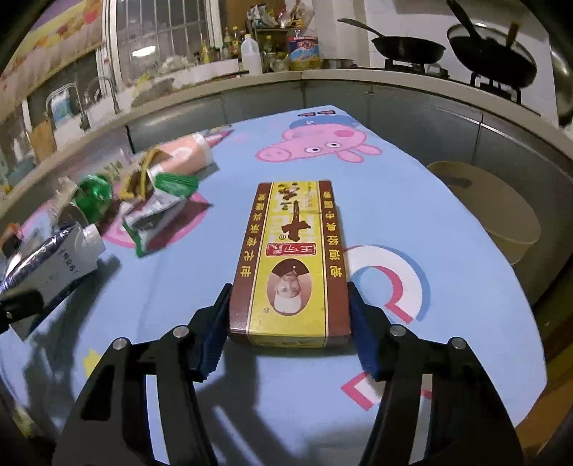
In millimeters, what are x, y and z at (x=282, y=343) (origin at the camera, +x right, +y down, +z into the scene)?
(-3, 55, 103)

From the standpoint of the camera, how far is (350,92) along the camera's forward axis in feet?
2.110

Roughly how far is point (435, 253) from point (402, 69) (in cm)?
87.3

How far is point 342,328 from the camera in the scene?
0.095 metres

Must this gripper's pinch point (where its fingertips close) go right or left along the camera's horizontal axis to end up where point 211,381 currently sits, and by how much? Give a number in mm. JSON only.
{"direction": "left", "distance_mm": 44}

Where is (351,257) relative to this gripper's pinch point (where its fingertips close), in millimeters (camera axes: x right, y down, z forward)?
(43, -21, 21)

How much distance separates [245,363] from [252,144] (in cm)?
30.2

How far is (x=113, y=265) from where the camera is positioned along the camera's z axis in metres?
0.165

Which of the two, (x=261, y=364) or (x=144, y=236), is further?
(x=144, y=236)

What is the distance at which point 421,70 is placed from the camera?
1.816 ft

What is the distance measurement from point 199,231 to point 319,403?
162 millimetres

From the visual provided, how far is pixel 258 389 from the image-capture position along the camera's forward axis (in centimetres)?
9.4

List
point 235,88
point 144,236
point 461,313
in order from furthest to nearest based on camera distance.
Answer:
1. point 235,88
2. point 144,236
3. point 461,313

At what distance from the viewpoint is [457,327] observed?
0.099 m

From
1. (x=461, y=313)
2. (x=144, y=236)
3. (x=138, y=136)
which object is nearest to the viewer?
(x=461, y=313)

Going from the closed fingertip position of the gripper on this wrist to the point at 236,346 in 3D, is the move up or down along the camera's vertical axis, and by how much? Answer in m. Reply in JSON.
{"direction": "down", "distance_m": 0.027}

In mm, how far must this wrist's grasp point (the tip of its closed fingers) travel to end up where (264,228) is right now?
46

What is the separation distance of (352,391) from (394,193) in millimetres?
174

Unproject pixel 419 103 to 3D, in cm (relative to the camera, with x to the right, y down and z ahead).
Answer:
(35.7, -35.9, 44.4)

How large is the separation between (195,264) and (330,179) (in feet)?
0.505

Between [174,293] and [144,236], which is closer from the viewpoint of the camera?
[174,293]

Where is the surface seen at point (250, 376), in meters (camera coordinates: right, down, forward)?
(-0.020, 0.075, 0.099)

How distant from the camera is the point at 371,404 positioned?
3.22 inches

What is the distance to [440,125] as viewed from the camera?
0.421 metres

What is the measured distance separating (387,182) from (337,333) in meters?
0.171

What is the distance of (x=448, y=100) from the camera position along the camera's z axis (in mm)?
363

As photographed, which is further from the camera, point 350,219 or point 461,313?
point 350,219
